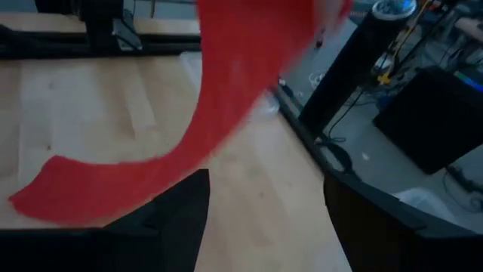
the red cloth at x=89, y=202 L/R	left
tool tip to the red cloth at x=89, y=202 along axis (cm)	21.1
